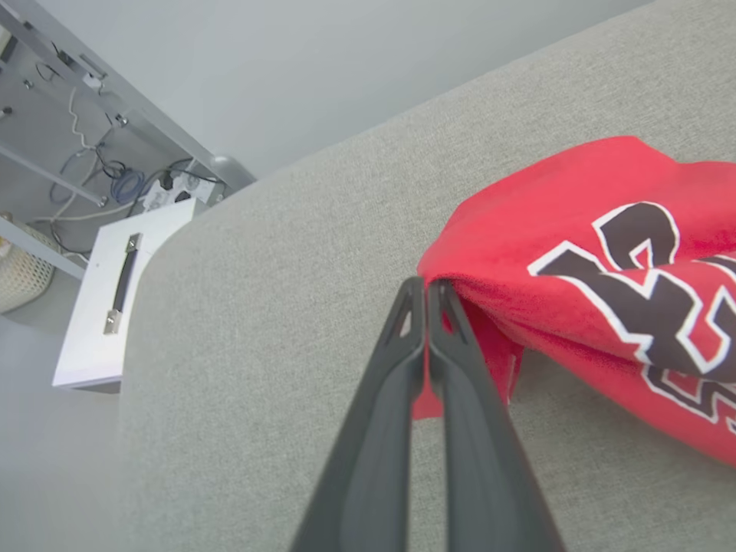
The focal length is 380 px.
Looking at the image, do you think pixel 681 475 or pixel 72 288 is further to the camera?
pixel 72 288

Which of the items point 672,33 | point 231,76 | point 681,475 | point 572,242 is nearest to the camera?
point 572,242

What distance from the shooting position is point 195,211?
29.97 inches

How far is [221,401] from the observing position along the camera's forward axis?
1.019 feet

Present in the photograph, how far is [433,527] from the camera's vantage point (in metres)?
0.215

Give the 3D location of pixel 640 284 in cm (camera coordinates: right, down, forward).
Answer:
(8.2, 0.3, 10.4)

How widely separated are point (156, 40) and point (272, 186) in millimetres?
258

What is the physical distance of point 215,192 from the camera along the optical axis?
3.203 ft

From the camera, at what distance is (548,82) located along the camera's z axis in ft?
1.004

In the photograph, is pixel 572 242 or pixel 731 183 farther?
pixel 731 183

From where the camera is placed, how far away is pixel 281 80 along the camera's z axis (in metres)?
0.538

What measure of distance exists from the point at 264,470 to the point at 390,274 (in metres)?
0.164

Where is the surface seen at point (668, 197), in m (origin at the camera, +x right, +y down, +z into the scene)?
(0.144, -0.038, 0.161)

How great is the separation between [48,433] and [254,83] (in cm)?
96.7

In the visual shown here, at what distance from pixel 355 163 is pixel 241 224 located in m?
0.131

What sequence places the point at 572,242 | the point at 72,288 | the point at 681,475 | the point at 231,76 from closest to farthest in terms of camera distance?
the point at 572,242
the point at 681,475
the point at 231,76
the point at 72,288

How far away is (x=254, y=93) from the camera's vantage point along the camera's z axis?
55.2 centimetres

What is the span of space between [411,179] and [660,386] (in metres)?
0.239

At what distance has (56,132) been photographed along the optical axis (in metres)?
1.557

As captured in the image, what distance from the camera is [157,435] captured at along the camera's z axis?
0.332 m

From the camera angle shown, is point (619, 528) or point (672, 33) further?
point (672, 33)

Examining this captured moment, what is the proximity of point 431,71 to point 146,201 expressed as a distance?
0.873 meters

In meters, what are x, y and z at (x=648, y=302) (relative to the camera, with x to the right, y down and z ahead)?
(0.083, 0.008, 0.101)
